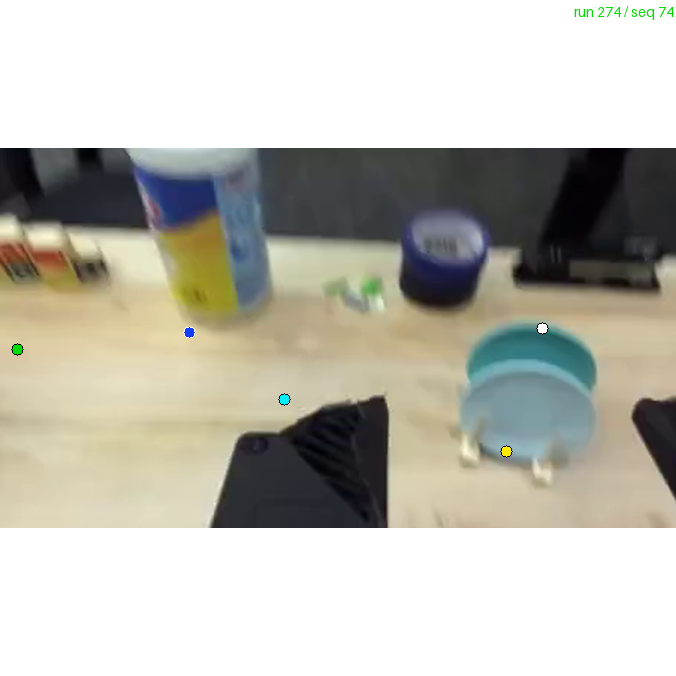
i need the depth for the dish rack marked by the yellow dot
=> 19.2 in
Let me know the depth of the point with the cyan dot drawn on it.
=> 21.4 in
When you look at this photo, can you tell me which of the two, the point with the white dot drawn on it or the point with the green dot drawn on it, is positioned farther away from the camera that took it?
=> the point with the green dot drawn on it
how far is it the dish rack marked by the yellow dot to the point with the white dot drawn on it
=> 4.8 in
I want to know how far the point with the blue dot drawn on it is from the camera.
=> 23.7 in
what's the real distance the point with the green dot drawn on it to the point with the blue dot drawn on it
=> 6.6 in
